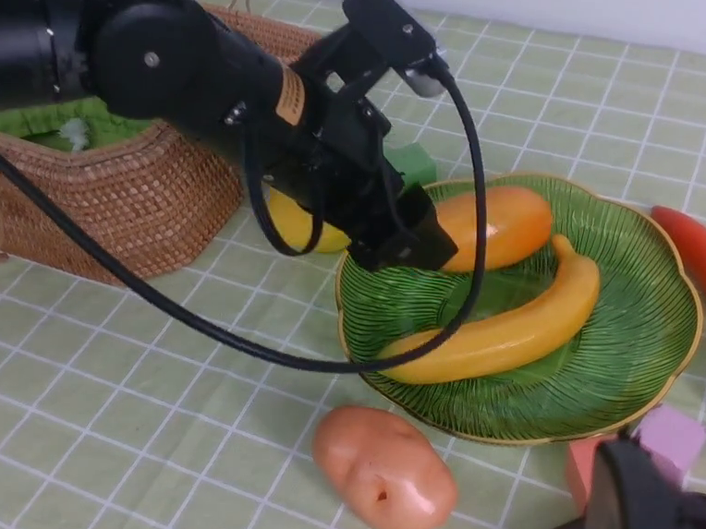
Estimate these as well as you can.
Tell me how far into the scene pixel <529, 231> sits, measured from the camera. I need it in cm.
60.1 cm
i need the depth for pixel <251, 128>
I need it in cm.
41.0 cm
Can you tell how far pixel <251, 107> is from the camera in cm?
40.5 cm
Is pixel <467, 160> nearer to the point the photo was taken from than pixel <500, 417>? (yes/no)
no
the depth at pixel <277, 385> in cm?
59.7 cm
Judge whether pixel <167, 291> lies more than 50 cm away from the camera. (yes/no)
yes
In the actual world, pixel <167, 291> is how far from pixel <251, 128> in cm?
28.3 cm
